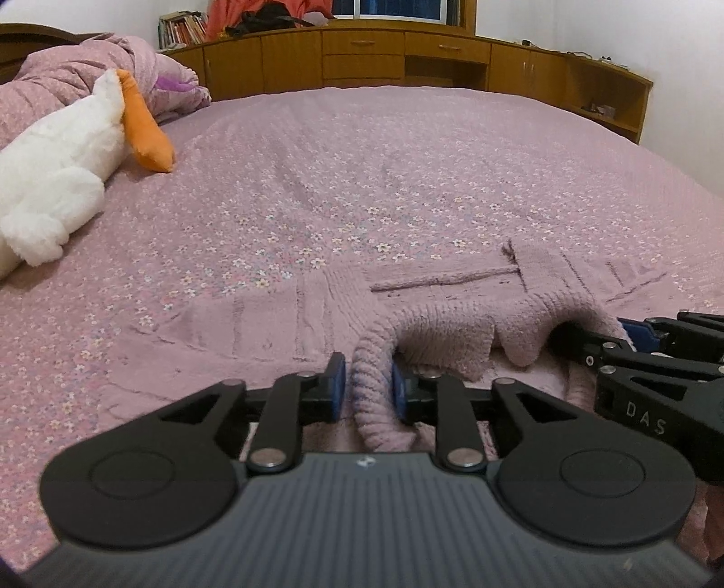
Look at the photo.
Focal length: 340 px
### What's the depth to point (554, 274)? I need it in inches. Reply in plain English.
The depth of point (554, 274) is 10.2in.

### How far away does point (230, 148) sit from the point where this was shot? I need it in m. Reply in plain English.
Point (230, 148) appears at a camera distance of 0.564m.

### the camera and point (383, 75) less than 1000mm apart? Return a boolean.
false

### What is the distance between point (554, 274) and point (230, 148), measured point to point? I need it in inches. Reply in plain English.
The actual distance between point (554, 274) and point (230, 148) is close to 22.6in.

